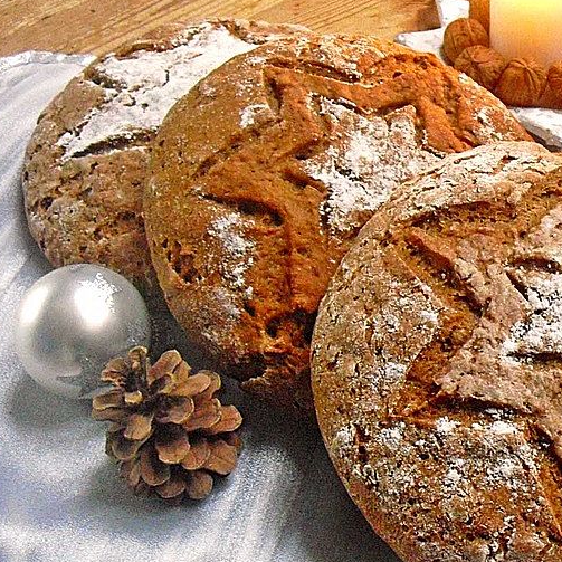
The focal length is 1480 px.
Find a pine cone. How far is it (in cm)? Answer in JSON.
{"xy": [167, 425], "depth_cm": 64.6}
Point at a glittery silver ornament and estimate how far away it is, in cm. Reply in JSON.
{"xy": [78, 327], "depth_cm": 65.8}
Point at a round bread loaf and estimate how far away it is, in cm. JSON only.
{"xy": [541, 381], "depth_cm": 61.6}
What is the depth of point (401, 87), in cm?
71.0
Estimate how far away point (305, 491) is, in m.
0.670
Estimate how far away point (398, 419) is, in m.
0.610
